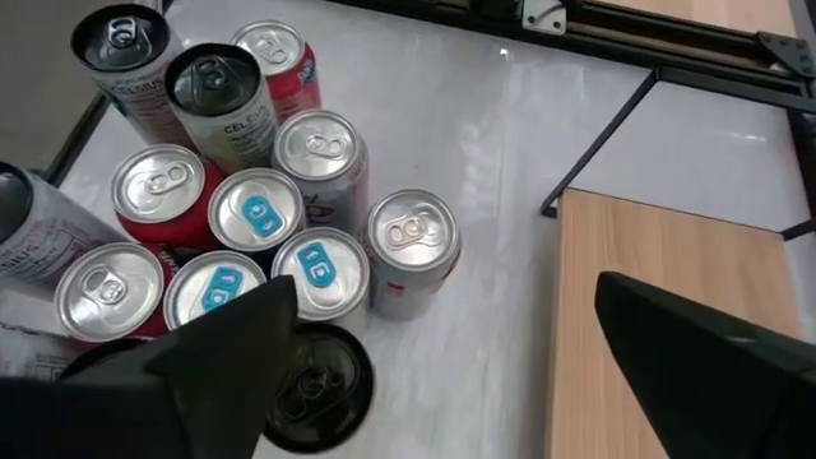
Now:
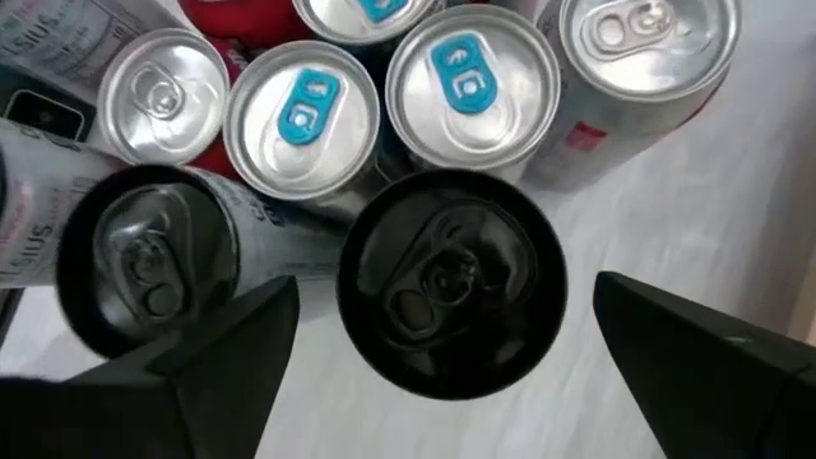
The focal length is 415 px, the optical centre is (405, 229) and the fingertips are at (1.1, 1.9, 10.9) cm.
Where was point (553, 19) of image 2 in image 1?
[367, 228]
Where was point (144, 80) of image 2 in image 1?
[95, 278]
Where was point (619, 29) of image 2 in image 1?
[400, 233]
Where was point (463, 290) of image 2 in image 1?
[320, 388]
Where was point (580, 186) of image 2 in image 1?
[412, 316]
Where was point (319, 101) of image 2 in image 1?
[229, 286]
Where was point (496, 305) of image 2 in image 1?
[339, 394]
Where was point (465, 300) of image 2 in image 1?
[321, 394]
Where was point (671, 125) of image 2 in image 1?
[438, 278]
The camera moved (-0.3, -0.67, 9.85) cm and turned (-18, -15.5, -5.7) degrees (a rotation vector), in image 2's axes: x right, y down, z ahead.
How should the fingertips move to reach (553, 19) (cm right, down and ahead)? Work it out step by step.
In image 1: (367, 228)
Lens distortion: small
With the camera's turn undone = (367, 228) rotated by (18, 15.5, 5.7) degrees = (489, 93)
Shift in y = 93 - 19 = 74 px
Pixels from centre = 93 - 229 = -136 px
Depth = (focal length × move down - pixels from centre × move ahead) / shift = (415 × (-0.67) - (-136) × 9.85) / 74 = (-278.05 - (-1339.6)) / 74 = 1061.55 / 74 = 14.3 cm
Right of the camera = (x - centre x) × depth / focal length = (553 - 405) × 14.3 / 415 = 5.1 cm
Down from the camera = (y - centre y) × depth / focal length = (19 - 229) × 14.3 / 415 = -7.2 cm
From the fingertips = (right, down, depth) - fingertips = (5.1, -7.2, 14.3) - (1.1, 1.9, 10.9) = (4.0, -9.1, 3.4) cm
Is that point where the fingertips would close? no
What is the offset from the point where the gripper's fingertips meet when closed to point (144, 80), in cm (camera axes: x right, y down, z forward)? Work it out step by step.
In image 1: (95, 278)
Lens distortion: small
With the camera's turn undone = (95, 278) rotated by (18, 15.5, 5.7) degrees = (243, 126)
Shift in x = 243 - 144 = 99 px
Pixels from centre = 243 - 405 = -162 px
Depth = (focal length × move right - pixels from centre × move ahead) / shift = (415 × (-0.3) - (-162) × 9.85) / 99 = (-124.5 - (-1595.7)) / 99 = 1471.2 / 99 = 14.9 cm
Right of the camera = (x - centre x) × depth / focal length = (144 - 405) × 14.9 / 415 = -9.4 cm
Down from the camera = (y - centre y) × depth / focal length = (80 - 229) × 14.9 / 415 = -5.3 cm
From the fingertips = (right, down, depth) - fingertips = (-9.4, -5.3, 14.9) - (1.1, 1.9, 10.9) = (-10.5, -7.2, 4.0) cm
Is that point where the fingertips would close? no
